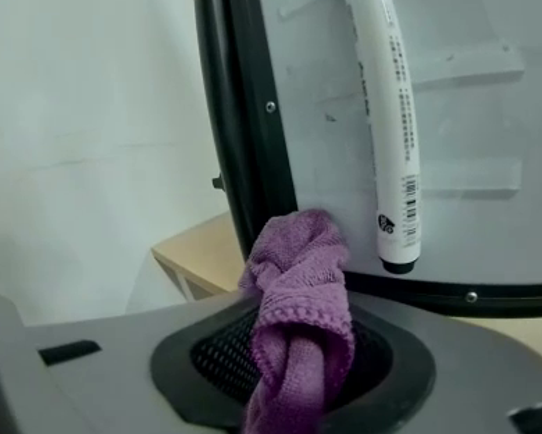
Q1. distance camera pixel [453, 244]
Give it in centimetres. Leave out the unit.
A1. 6.8

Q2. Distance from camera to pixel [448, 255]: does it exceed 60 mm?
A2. Yes.

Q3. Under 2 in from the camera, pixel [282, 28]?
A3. No.

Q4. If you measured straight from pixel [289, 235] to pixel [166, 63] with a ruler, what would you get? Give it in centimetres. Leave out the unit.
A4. 56.0

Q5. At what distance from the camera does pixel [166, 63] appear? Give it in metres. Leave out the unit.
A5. 0.416

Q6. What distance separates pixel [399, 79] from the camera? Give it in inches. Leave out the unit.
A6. 2.0

